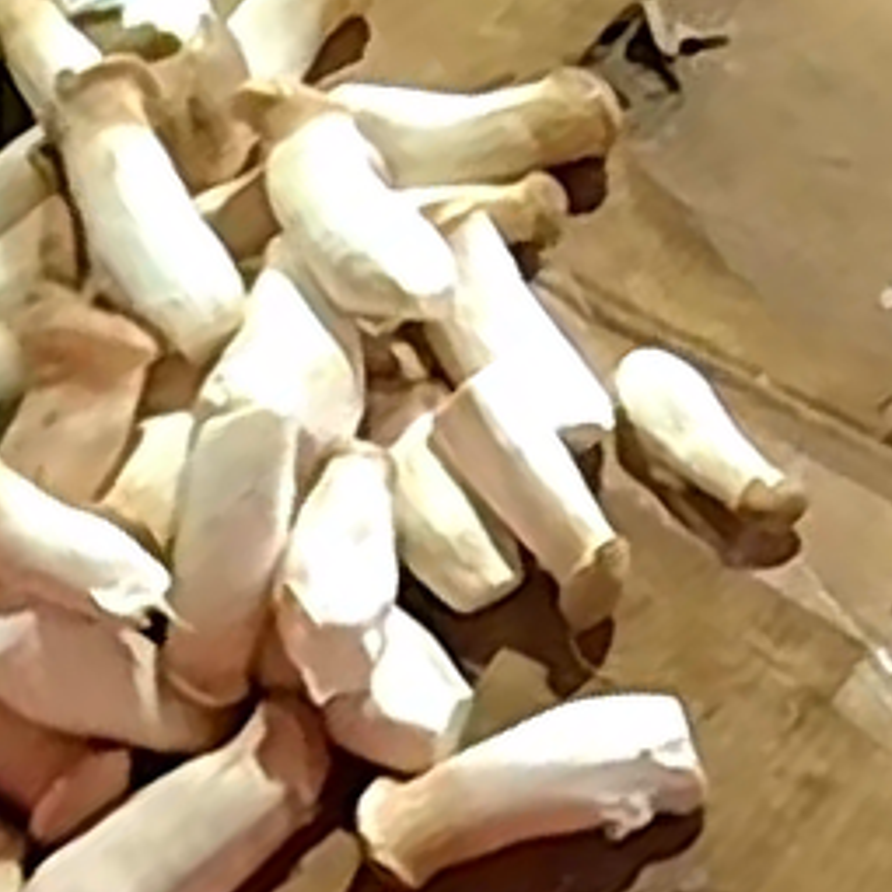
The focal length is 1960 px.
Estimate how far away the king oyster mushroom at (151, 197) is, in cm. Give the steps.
Opposite edges: (74, 72), (207, 360)
Actual size ≈ 10.9 cm
Size in pixels = √((207 - 74)² + (360 - 72)²) = 317 px
Distance from the camera = focal length × actual size / size in pixels = 1960 × 10.9 / 317 = 67.4 cm
